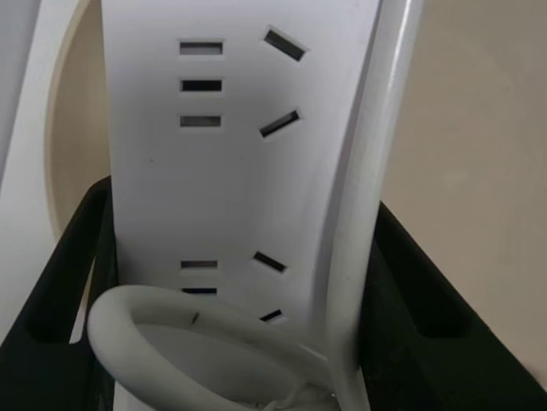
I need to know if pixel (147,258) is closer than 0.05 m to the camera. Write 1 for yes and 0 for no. 0
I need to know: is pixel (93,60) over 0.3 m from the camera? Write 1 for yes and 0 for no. 0
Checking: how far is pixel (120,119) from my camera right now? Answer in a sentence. From where the picture was taken, pixel (120,119) is about 0.087 m away.
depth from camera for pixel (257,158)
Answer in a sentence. The distance between the camera and pixel (257,158) comes out to 0.092 m.
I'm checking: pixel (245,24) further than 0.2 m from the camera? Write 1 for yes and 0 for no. 0
